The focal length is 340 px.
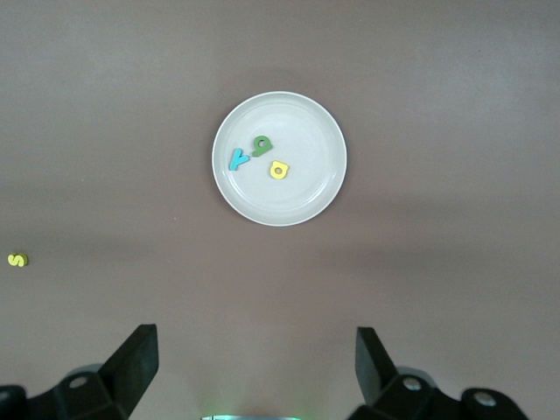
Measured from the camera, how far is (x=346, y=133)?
1.685 ft

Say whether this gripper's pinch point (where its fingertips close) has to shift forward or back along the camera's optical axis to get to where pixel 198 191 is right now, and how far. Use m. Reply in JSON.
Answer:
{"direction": "forward", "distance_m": 0.368}

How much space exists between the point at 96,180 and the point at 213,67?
0.822ft

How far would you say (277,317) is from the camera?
1.948ft

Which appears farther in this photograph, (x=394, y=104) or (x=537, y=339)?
(x=537, y=339)

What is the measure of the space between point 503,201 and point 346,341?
356 millimetres

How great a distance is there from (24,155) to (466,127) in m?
0.68

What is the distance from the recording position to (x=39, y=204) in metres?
0.53

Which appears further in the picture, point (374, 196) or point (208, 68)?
point (374, 196)

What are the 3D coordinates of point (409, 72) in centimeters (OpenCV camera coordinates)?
(18.6, -20.4, 49.3)

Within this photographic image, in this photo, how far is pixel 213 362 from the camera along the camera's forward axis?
2.023ft

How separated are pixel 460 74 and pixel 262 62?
0.29 m

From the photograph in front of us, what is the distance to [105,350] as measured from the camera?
60.5 cm

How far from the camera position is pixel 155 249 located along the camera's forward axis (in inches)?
21.88

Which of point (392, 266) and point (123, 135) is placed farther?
point (392, 266)

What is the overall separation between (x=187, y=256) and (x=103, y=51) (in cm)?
32.8

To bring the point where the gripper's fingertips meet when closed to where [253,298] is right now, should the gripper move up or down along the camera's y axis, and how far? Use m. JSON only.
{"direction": "down", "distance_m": 0.091}

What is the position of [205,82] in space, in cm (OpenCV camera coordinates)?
(-11.2, -18.7, 49.0)

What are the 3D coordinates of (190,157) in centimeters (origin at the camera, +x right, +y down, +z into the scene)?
(-14.0, -8.3, 51.8)

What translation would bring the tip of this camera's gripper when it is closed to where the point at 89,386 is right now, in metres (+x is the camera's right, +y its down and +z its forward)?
(-0.049, -0.005, -0.060)

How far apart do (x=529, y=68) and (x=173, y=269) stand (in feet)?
2.08

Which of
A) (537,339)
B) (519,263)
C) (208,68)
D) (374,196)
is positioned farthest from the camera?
(537,339)

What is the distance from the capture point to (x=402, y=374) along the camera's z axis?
0.357 feet

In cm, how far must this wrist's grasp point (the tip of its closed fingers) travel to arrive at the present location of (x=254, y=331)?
46.4

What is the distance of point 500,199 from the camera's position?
547mm

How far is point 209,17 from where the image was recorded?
468mm

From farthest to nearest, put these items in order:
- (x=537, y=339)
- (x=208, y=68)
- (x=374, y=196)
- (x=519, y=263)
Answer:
(x=537, y=339), (x=519, y=263), (x=374, y=196), (x=208, y=68)
